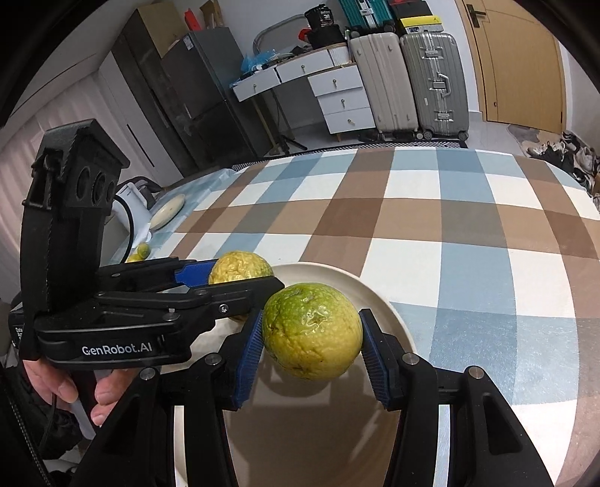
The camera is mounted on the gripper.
* **the smoother green-yellow fruit seen at column 311, row 325 / the cream plate seen at column 173, row 205 distance:** 35.9 inches
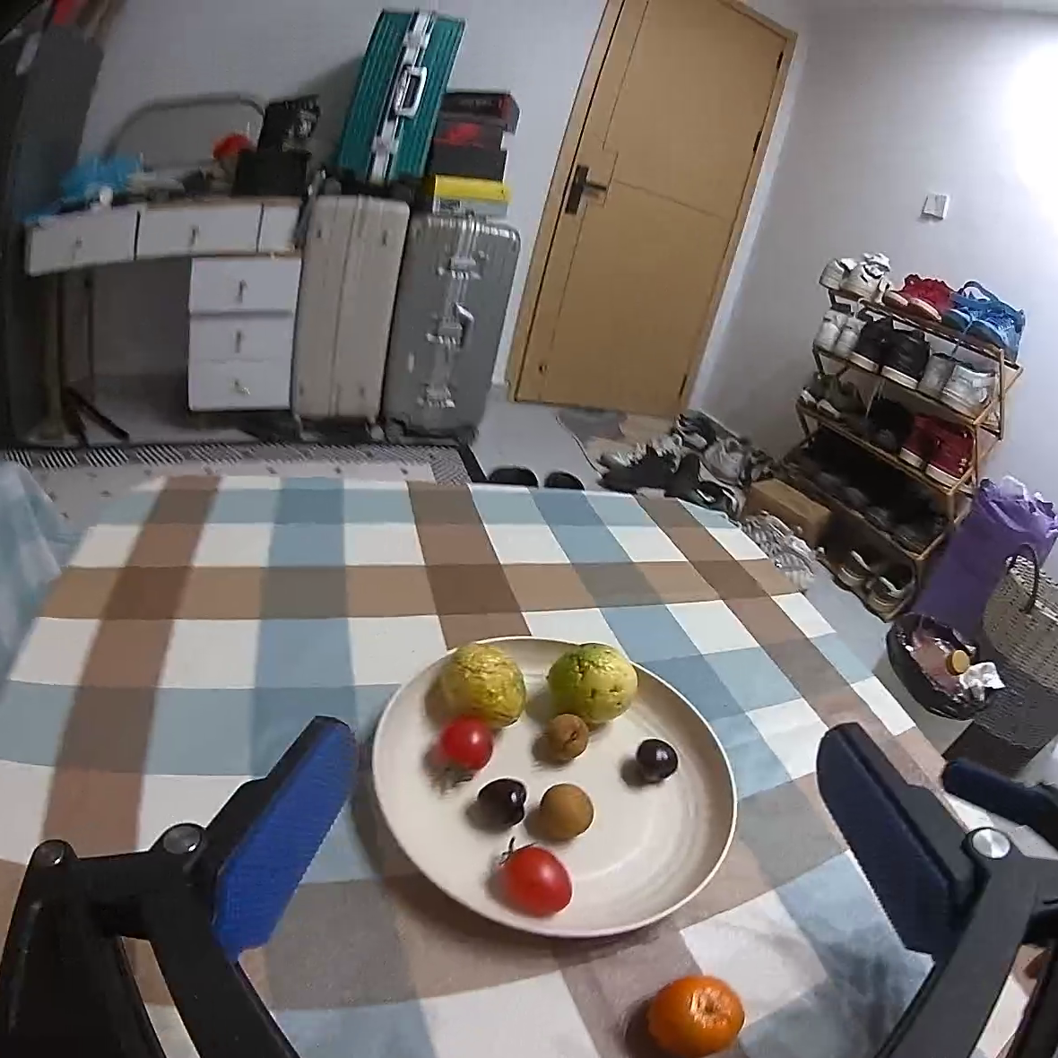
* **the small brown fruit seen at column 566, row 734 / the green-yellow fruit seen at column 481, row 681 distance:** 2.2 inches
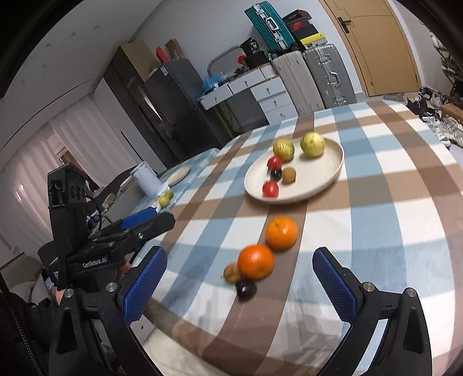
* **the plate seen at column 176, row 178 / the small orange fruit seen at column 256, row 261 distance:** 37.5 inches
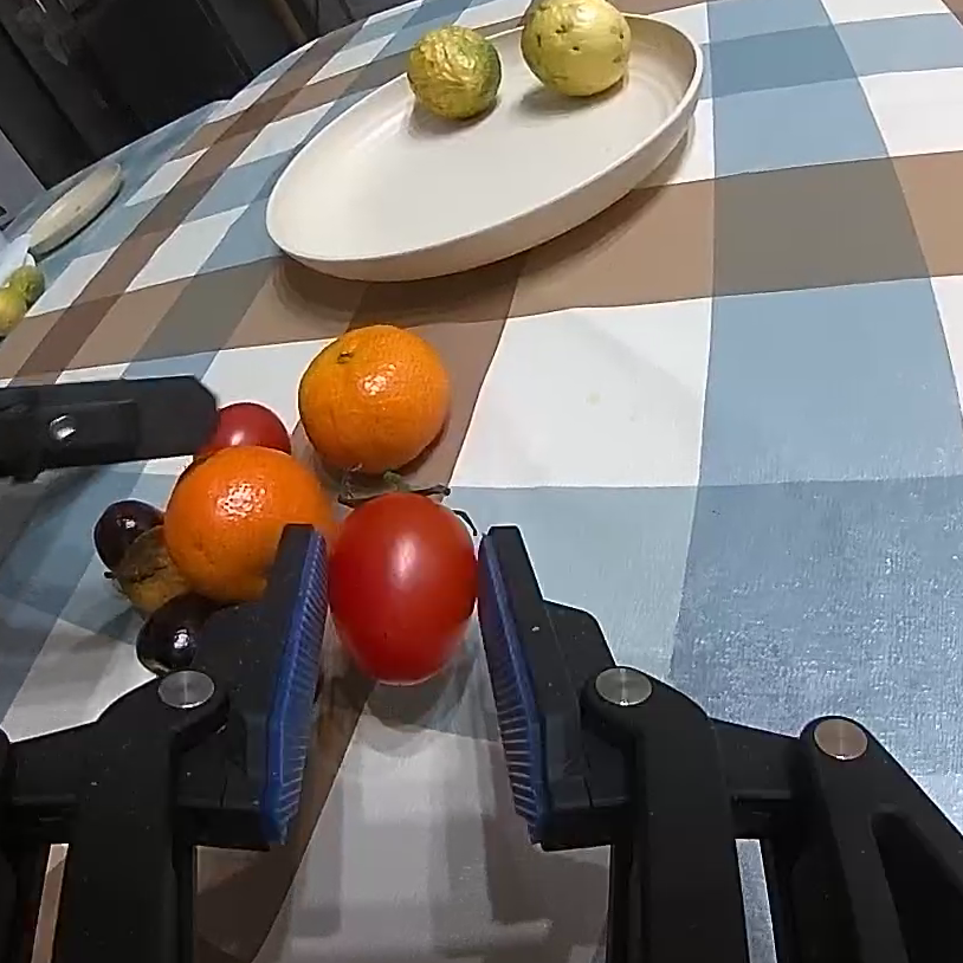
* **the plate seen at column 400, row 194 / the small orange fruit seen at column 374, row 396 distance:** 6.4 inches
